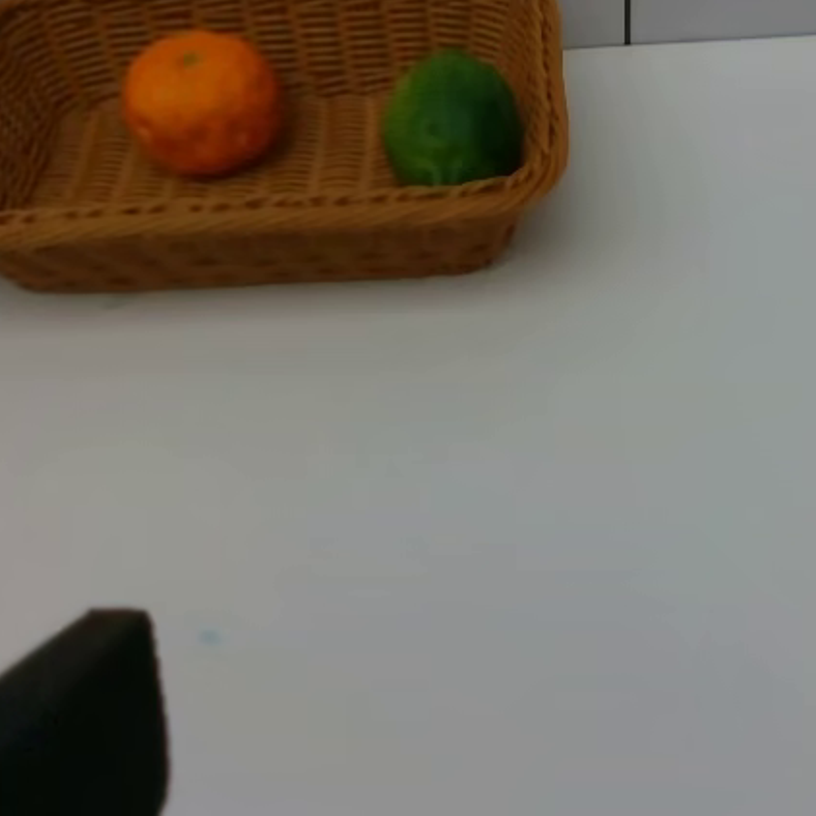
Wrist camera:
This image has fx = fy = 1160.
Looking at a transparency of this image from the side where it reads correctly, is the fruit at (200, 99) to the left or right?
left
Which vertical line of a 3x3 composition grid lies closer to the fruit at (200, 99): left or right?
left
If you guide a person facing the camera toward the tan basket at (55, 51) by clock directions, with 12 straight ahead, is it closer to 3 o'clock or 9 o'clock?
3 o'clock
